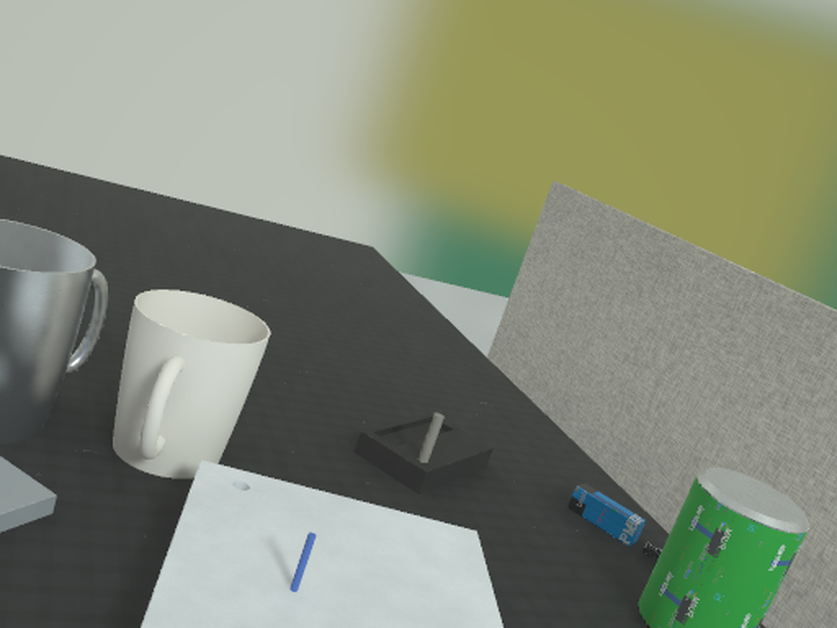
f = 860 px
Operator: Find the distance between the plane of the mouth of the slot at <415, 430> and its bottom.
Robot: 0.6 centimetres.
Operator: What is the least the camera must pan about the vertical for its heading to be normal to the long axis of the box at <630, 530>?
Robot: 40 deg.
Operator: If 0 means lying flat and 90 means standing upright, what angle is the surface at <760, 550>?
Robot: 90 deg.
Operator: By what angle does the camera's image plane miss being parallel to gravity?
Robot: 14 deg.
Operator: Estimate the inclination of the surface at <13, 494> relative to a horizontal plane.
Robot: 0 deg.
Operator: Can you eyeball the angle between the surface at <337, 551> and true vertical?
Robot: 90 deg.
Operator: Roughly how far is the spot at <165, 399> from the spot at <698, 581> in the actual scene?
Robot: 34.9 centimetres.
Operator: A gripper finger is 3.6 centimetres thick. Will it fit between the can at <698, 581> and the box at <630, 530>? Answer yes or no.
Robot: Yes.
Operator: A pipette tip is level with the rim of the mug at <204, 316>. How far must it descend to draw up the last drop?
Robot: 9.7 centimetres.
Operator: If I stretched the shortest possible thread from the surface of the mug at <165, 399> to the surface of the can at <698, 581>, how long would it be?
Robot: 29.6 centimetres.
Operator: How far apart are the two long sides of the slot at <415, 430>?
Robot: 2.4 centimetres.
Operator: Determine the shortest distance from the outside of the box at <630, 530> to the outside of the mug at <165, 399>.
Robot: 29.0 centimetres.
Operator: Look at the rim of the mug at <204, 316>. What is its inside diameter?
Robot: 8.6 centimetres.
